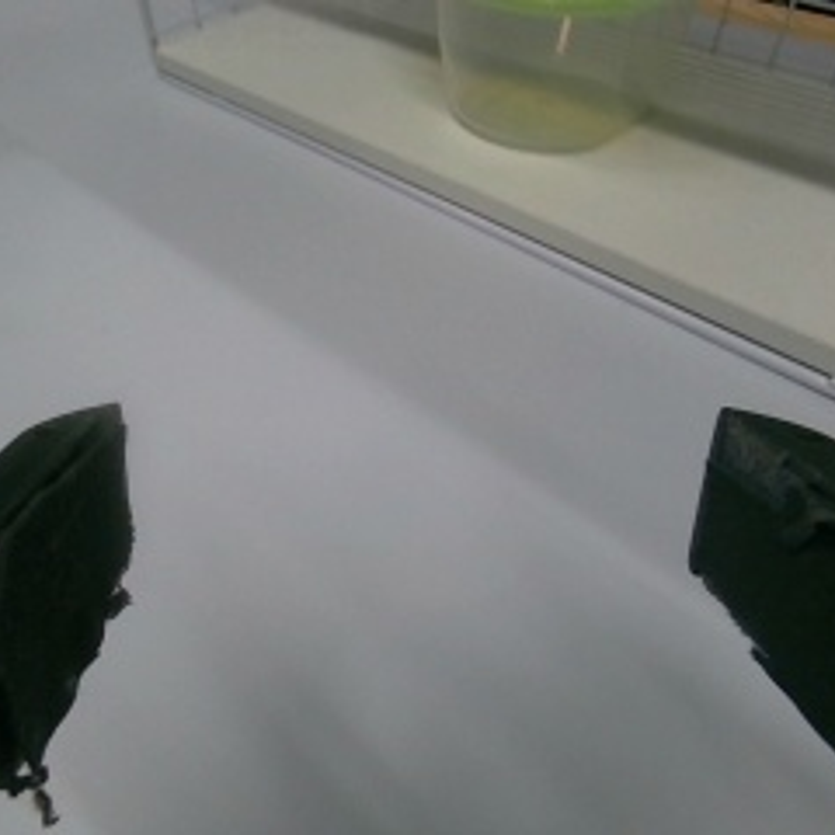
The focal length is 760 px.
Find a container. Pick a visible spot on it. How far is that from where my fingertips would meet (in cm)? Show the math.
Where the fingertips would meet: at (396, 461), depth ~ 11.2 cm
Container: at (551, 60), depth ~ 25.3 cm
Forward = object depth - fingertip depth = 25.3 - 11.2 = 14.1 cm
Right of the fingertips ~ 6.4 cm
Down from the fingertips ~ -12.6 cm
Distance = sqrt(forward**2 + right**2 + down**2) = sqrt(14.1**2 + 6.4**2 + (-12.6)**2) = 20.0 cm
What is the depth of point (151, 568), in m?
0.19
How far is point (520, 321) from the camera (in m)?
0.24
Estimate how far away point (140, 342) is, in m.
0.24
